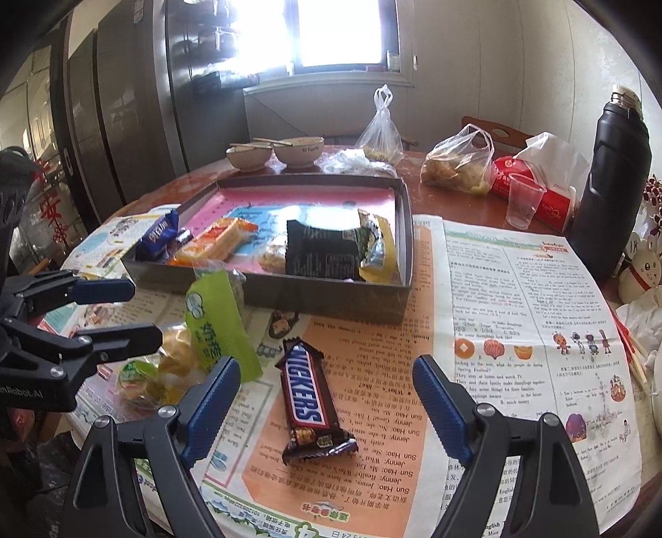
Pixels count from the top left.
Please report the distance between the lens and the spot at (485, 362). Use cm. The depth of the spot at (485, 362) is 15.7 centimetres.
Please report the distance between the lens and the spot at (318, 146). Use cm. The depth of the spot at (318, 146) is 47.2 centimetres.
Please report the distance between the lens and the spot at (357, 80). Use cm. The depth of the spot at (357, 80) is 95.9 centimetres.
Please report the distance between the lens and the spot at (312, 419). Use cm. The depth of the spot at (312, 419) is 12.5 centimetres.
Please report the distance between the lens and the spot at (386, 395). Use cm. The depth of the spot at (386, 395) is 14.9 centimetres.
Please report the distance between the lens and the spot at (164, 181). Use cm. The depth of the spot at (164, 181) is 82.6 centimetres.
i need the depth for the spot at (204, 143)
Use cm. Measured from the camera, the spot at (204, 143) is 90.6 centimetres away.
